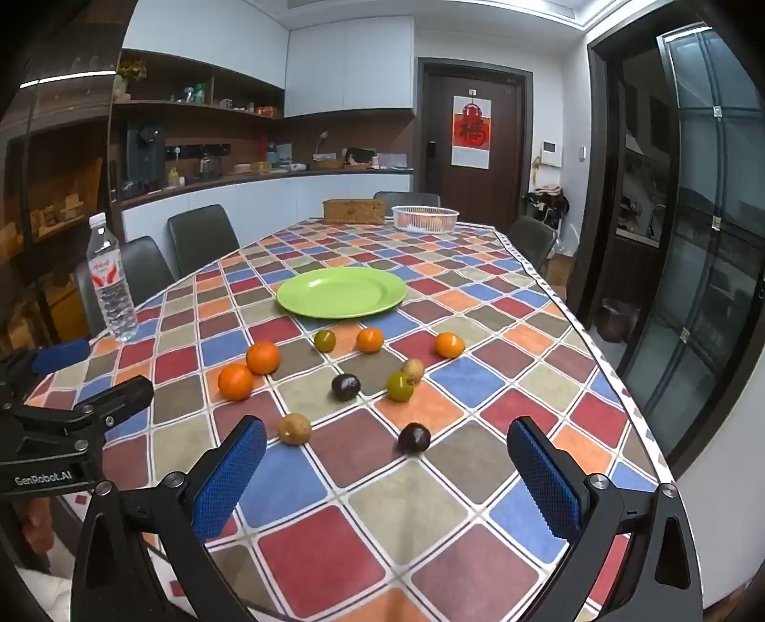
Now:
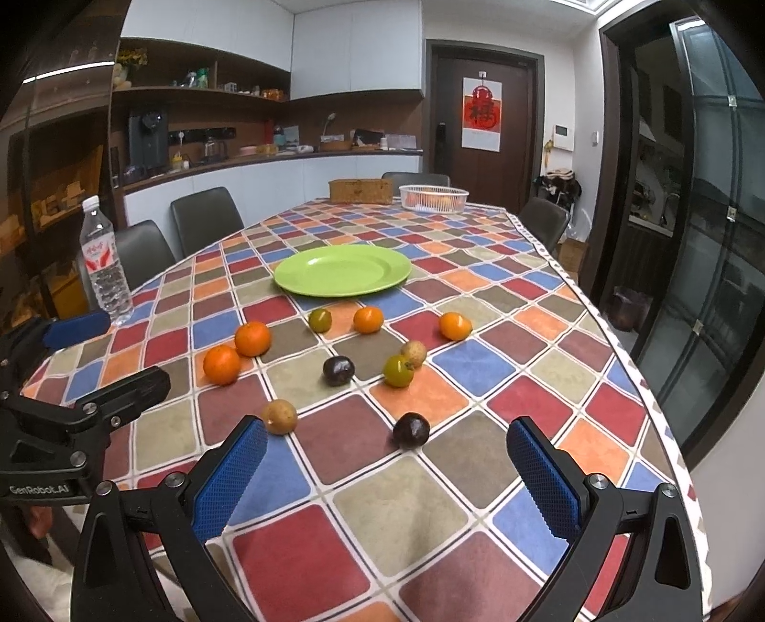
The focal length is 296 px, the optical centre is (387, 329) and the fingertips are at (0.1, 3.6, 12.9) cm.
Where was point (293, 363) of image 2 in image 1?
[302, 380]
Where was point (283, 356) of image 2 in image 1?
[292, 374]
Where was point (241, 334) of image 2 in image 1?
[252, 353]
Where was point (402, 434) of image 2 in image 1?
[406, 442]
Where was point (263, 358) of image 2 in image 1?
[273, 376]
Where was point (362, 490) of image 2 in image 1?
[373, 492]
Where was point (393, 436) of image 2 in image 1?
[398, 443]
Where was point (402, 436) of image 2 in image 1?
[407, 443]
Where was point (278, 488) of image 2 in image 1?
[297, 493]
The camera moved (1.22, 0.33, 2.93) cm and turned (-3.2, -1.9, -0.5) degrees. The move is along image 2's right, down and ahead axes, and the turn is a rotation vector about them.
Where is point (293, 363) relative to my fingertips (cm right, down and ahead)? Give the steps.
Same point in image 1: (302, 380)
Lens distortion: small
Corrected for the turn = (302, 380) rotated by (3.2, 1.9, 0.5) degrees = (313, 362)
Shift in x = 313 - 293 = 20 px
Pixels from centre = 313 - 387 = -74 px
Depth = (focal length * move right - pixels from centre * move ahead) / shift = (296 * 1.22 - (-74) * 2.93) / 20 = (361.12 - (-216.82)) / 20 = 577.94 / 20 = 28.9 cm
Right of the camera ~ -9.5 cm
Down from the camera ~ 3.4 cm
Offset = (right, down, depth) - fingertips = (-9.5, 3.4, 28.9) - (0.1, 3.6, 12.9) = (-9.6, -0.2, 16.0) cm
If I closed now, would that point be between the fingertips? no
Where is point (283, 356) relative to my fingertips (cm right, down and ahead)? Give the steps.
Same point in image 1: (292, 374)
Lens distortion: small
Corrected for the turn = (292, 374) rotated by (3.2, 1.9, 0.5) degrees = (303, 356)
Shift in x = 303 - 283 = 20 px
Pixels from centre = 303 - 387 = -84 px
Depth = (focal length * move right - pixels from centre * move ahead) / shift = (296 * 1.22 - (-84) * 2.93) / 20 = (361.12 - (-246.12)) / 20 = 607.24 / 20 = 30.4 cm
Right of the camera ~ -11.2 cm
Down from the camera ~ 2.9 cm
Offset = (right, down, depth) - fingertips = (-11.2, 2.9, 30.4) - (0.1, 3.6, 12.9) = (-11.3, -0.7, 17.5) cm
If I closed now, would that point be between the fingertips? no
